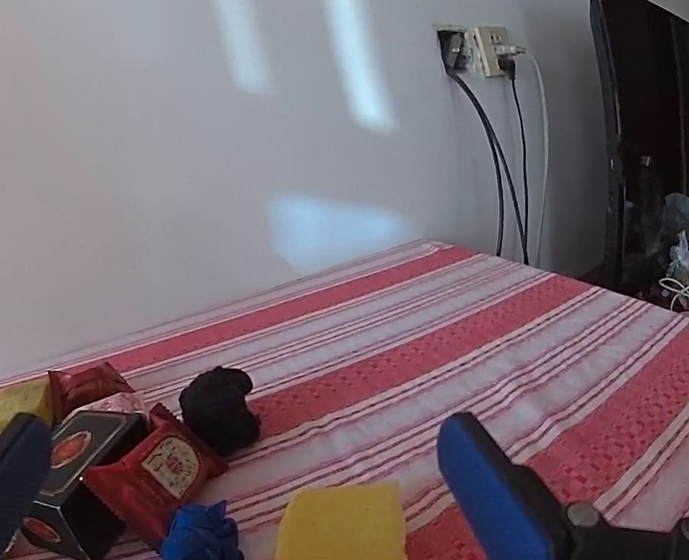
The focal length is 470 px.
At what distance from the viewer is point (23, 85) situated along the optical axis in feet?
1.245

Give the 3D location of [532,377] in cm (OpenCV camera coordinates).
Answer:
(14.6, 7.2, 33.1)

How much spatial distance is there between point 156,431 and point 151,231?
30.9 centimetres

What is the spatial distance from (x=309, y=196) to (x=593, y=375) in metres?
0.399

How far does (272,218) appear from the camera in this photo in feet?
1.859

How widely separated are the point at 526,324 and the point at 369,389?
0.164 meters

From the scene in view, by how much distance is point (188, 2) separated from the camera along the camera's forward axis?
0.449m

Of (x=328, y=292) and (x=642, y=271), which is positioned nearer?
(x=328, y=292)

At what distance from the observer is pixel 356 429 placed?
0.310 metres

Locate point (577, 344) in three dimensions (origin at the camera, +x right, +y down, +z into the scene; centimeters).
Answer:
(20.1, 5.3, 36.1)

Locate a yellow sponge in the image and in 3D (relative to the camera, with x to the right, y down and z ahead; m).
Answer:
(344, 555), at (0.005, 0.117, 0.176)

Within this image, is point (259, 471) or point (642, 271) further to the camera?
point (642, 271)

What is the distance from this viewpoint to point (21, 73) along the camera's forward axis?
0.375 meters

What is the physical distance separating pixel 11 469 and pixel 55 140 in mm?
461

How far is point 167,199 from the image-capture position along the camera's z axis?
19.54 inches

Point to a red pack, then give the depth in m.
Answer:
(169, 467), 0.236 m

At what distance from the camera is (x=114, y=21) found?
41.3 cm

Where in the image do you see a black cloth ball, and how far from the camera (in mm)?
(218, 410), 293 mm

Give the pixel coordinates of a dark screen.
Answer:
[651, 130]

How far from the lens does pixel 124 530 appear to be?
0.223 m

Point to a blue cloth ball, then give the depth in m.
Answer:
(199, 547), 0.189 m

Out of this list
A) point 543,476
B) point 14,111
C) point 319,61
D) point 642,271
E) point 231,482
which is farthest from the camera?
point 642,271
